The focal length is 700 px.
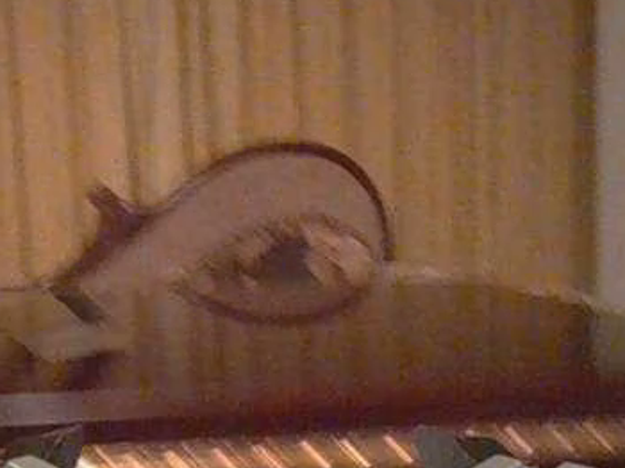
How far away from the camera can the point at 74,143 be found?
2338 mm

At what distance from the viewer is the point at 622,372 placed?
39.1 centimetres

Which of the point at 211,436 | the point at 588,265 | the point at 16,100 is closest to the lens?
the point at 211,436

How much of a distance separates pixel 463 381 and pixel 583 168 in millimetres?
2555

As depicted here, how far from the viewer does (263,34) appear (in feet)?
8.138

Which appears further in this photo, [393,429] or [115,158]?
[115,158]

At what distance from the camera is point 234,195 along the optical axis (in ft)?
6.259

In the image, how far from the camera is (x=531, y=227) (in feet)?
8.910

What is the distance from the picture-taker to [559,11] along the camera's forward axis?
8.901 feet

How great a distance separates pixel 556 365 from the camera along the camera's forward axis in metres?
0.404

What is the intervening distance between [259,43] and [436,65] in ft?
2.108

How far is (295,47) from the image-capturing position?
8.235 feet

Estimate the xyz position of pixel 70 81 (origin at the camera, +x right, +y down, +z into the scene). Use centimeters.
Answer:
(-82.4, -52.3, 232.6)

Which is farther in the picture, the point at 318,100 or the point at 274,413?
the point at 318,100

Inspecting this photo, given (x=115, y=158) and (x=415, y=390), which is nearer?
(x=415, y=390)

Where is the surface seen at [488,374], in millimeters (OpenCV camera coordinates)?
(93, 75, 385)

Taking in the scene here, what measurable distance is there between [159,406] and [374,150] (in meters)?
2.301

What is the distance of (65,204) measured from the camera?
2.345 m

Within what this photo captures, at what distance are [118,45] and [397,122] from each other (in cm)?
101.6

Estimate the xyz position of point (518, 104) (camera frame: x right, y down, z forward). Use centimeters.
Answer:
(73.8, -46.7, 269.1)

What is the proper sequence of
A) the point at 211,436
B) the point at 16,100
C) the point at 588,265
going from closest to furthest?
the point at 211,436
the point at 16,100
the point at 588,265

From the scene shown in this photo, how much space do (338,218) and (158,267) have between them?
1.677ft

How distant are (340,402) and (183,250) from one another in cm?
154.6
